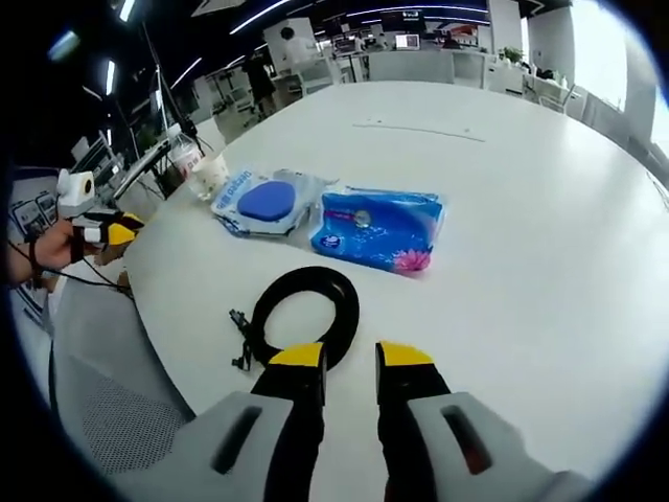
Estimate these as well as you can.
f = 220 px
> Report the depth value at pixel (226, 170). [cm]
34.4
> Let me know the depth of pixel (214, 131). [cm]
159.0
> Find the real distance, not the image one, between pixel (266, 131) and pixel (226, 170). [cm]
33.7
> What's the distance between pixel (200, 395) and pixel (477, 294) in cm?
28.7
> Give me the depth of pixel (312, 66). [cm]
218.6
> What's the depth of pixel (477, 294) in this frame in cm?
16.8
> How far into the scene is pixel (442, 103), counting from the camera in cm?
49.8
